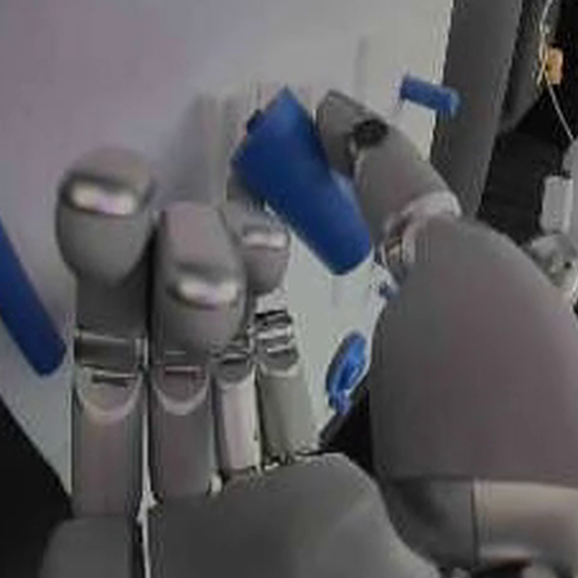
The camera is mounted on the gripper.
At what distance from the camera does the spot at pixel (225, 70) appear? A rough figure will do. 128 mm.
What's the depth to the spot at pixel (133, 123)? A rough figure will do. 110 mm.
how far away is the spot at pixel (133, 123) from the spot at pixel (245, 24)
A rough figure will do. 57 mm.
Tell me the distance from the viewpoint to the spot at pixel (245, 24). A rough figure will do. 125 mm.
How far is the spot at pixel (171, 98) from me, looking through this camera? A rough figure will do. 117 mm.
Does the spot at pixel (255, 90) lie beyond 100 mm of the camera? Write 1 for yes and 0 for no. 1
